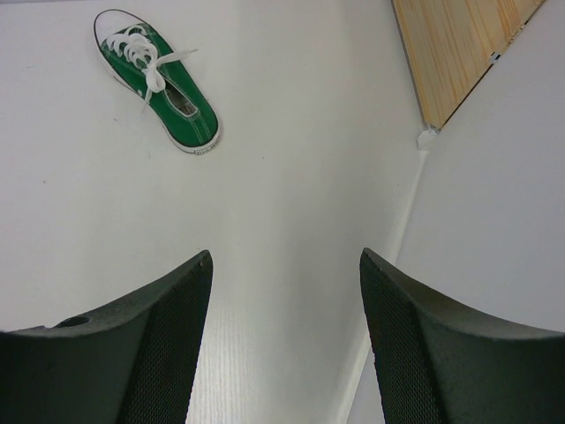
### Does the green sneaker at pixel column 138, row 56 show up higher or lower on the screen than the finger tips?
higher

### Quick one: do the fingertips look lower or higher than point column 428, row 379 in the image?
higher

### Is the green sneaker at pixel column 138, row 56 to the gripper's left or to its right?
left

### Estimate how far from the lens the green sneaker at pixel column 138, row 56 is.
about 0.426 m

